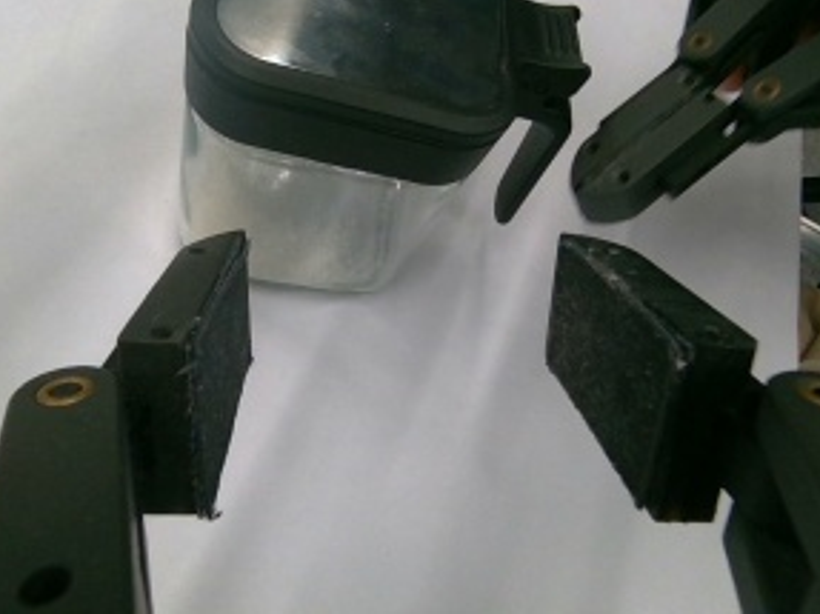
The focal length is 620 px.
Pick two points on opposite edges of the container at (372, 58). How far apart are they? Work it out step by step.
True span: about 9.5 cm
Edges: (190, 103), (567, 114)
Apparent span = sqrt((567 - 190)^2 + (114 - 103)^2) = 377 px
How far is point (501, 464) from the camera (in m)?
0.19
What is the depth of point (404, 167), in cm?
14.1
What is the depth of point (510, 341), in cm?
21.1
